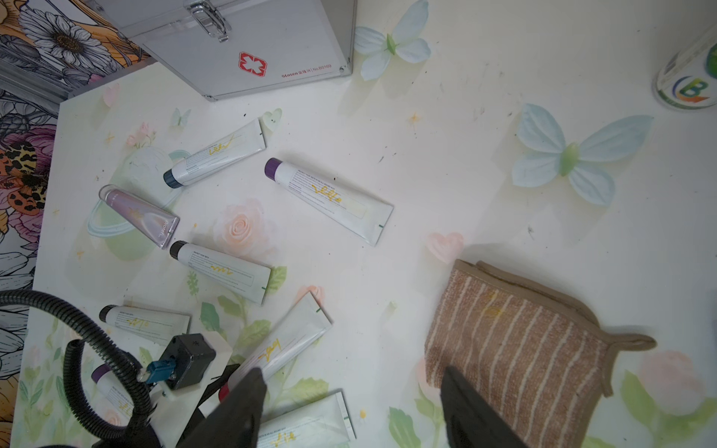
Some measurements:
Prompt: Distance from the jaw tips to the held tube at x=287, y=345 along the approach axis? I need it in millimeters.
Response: Approximately 162 millimeters

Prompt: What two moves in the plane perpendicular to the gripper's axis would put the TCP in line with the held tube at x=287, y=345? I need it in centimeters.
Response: Left 9 centimeters, down 18 centimeters

